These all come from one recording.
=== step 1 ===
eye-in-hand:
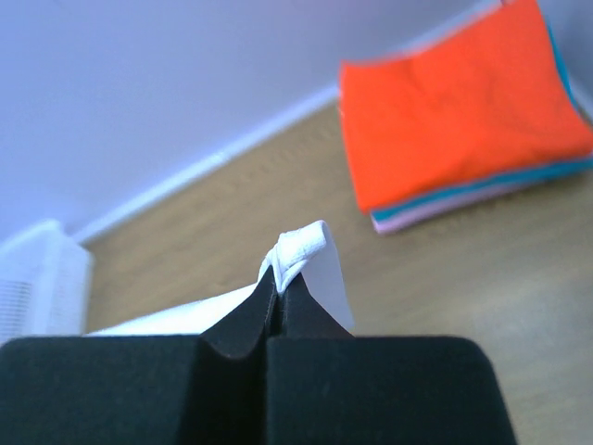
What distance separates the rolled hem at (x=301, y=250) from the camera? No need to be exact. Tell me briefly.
Maybe 13cm.

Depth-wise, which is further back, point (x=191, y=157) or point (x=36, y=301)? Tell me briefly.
Point (x=36, y=301) is more distant.

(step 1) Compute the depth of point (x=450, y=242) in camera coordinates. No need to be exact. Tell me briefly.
That's 44cm.

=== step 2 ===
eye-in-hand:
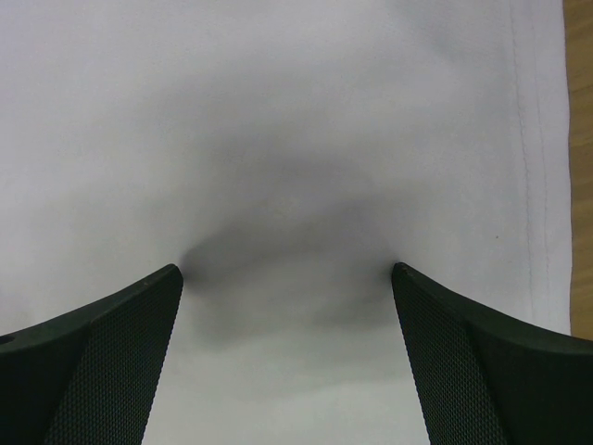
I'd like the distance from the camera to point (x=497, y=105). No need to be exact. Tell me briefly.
It's 13cm away.

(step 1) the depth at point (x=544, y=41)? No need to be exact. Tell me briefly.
Point (x=544, y=41) sits about 37cm away.

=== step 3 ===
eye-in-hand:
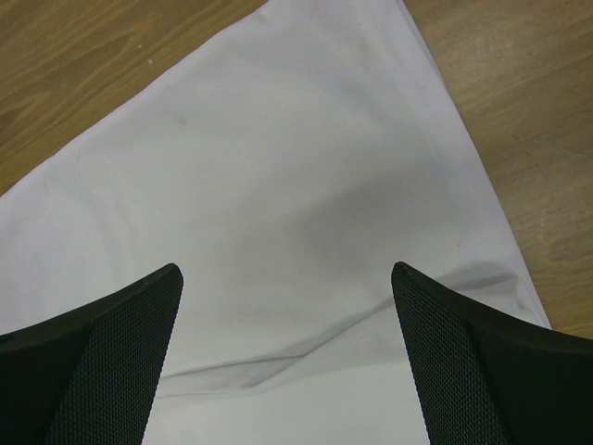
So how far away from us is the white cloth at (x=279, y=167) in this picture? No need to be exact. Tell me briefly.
I'd say 22cm.

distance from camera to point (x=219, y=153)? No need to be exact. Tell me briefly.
That's 22cm.

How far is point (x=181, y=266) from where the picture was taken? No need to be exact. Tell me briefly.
Somewhere near 25cm.

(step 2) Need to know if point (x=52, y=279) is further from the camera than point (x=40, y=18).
yes

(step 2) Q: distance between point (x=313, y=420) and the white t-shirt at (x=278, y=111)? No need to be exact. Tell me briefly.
15cm

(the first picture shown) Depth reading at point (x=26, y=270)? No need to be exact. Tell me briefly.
Its depth is about 83cm.

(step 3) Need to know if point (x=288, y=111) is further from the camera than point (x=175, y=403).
no

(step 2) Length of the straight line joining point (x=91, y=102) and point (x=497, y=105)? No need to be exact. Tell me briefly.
Estimated: 15cm.

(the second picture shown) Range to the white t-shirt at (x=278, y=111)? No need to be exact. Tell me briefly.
Somewhere near 13cm.

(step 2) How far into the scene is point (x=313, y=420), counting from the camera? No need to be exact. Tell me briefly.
I'd say 18cm.

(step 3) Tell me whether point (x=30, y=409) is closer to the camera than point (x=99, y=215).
yes

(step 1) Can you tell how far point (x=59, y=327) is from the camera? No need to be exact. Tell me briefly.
Point (x=59, y=327) sits about 65cm away.

